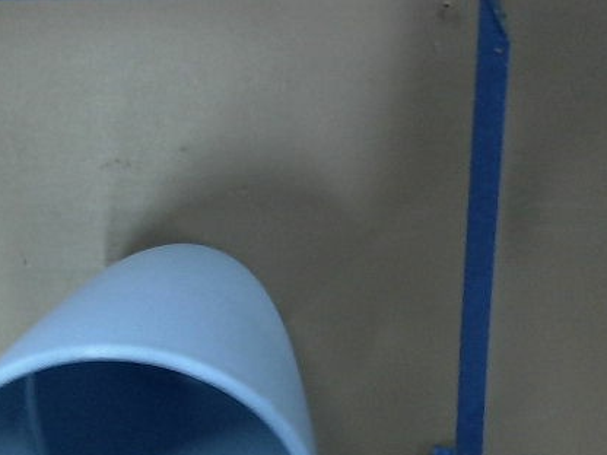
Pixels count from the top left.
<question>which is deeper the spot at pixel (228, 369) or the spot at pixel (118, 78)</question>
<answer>The spot at pixel (118, 78)</answer>
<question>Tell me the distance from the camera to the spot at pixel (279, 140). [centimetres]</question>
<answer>21.1 centimeters</answer>
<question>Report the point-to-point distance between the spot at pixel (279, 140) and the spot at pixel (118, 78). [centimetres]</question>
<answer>5.2 centimeters</answer>
